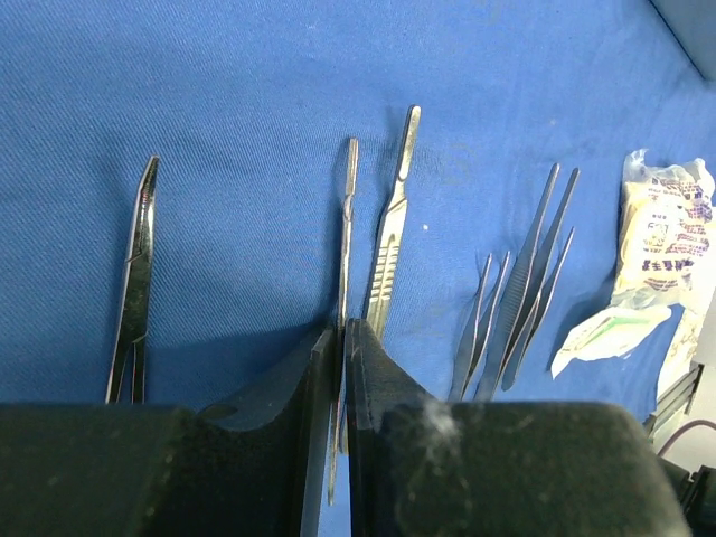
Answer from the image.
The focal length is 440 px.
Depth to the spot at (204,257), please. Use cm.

~11 centimeters

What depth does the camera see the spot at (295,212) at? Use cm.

~13 centimeters

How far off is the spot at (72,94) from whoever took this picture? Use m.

~0.09 meters

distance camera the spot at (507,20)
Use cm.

~17 centimeters

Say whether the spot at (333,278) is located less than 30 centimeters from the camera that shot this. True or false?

True

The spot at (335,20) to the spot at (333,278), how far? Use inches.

~3 inches

